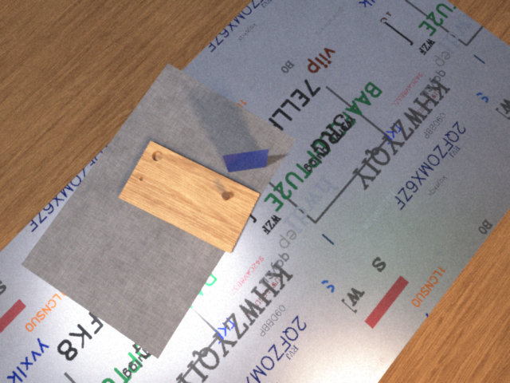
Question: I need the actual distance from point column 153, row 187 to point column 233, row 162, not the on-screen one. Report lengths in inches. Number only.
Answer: 5.2

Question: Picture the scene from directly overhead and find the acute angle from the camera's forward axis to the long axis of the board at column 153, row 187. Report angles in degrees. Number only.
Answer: 65

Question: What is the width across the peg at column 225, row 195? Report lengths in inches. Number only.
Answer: 0.4

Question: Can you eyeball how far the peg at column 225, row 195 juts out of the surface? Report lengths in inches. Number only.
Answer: 0.7

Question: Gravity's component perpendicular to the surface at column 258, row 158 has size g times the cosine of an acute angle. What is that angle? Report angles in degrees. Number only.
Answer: 90

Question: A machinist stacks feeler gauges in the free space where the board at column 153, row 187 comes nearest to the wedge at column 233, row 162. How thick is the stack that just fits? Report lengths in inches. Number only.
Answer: 0.4

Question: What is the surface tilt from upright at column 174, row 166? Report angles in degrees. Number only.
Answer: 90

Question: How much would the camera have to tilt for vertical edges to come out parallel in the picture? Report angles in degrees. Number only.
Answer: 81

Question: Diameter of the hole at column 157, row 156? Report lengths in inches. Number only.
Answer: 0.6

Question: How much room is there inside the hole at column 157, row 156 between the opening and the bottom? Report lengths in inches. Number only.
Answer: 0.3

